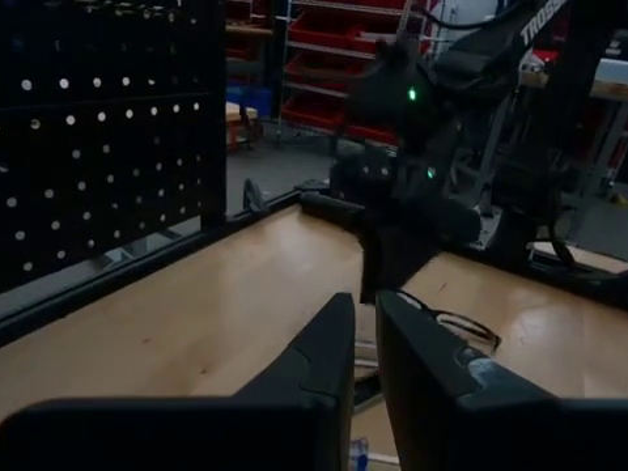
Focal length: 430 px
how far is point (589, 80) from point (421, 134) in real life 286 millimetres
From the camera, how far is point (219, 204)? 613 millimetres
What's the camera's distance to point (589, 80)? 511 millimetres
